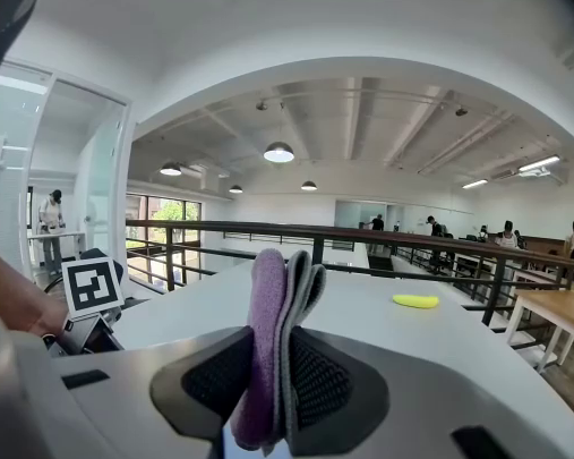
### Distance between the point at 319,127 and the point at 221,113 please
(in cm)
Approx. 260.4 cm.

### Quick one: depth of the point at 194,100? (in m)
Approx. 1.330 m.

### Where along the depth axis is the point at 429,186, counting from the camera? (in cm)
Approx. 548.3 cm.

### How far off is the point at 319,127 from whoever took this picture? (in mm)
Approx. 4453 mm.

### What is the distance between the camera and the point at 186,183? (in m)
Approx. 5.582 m.

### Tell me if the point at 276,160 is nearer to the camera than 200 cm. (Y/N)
N.

